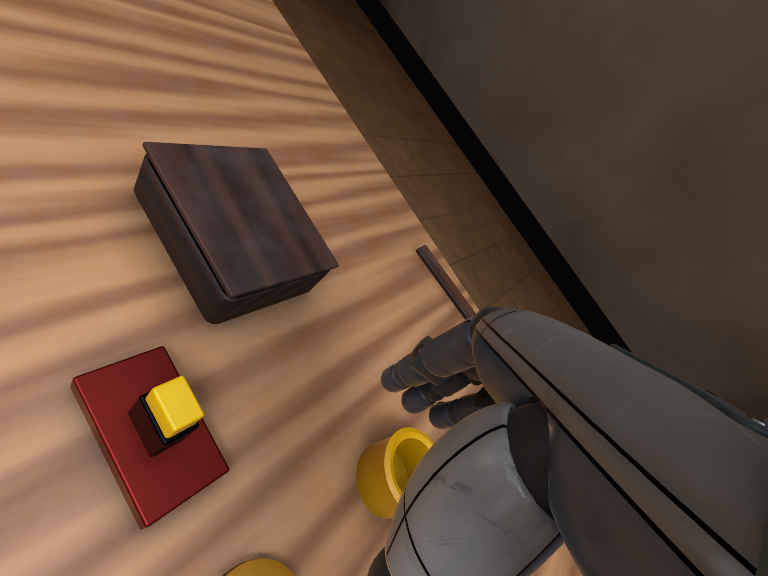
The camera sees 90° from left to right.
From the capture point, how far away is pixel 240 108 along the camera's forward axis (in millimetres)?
537

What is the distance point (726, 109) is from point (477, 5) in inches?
88.84

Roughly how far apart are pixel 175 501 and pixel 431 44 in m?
4.578

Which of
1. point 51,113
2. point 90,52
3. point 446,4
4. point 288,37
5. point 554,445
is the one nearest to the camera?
point 554,445

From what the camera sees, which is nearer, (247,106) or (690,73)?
(247,106)

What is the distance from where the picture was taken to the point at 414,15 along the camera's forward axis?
3.969 m

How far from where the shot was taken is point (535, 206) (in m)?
3.747

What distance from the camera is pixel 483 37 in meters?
3.641

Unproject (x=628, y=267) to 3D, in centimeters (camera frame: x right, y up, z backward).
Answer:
(217.9, 18.3, -342.1)

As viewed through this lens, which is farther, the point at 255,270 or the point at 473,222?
the point at 473,222

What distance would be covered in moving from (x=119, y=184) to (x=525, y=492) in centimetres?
42.7

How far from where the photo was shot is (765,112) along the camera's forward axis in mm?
2704

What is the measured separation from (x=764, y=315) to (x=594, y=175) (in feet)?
5.505

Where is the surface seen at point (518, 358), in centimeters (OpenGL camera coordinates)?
(3.2, -1.7, -9.2)

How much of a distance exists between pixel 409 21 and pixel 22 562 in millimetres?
4828

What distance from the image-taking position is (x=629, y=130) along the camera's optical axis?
3.174m

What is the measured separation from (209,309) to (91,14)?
15.92 inches

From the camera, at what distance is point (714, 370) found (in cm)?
324.4

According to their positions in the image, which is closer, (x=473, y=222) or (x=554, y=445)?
(x=554, y=445)

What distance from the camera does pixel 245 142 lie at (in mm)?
508

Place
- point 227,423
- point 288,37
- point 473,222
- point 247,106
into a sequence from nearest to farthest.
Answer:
point 227,423 < point 247,106 < point 288,37 < point 473,222

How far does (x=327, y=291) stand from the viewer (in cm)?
46.7

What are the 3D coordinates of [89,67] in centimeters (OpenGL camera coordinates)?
(-31.5, 23.6, -41.0)
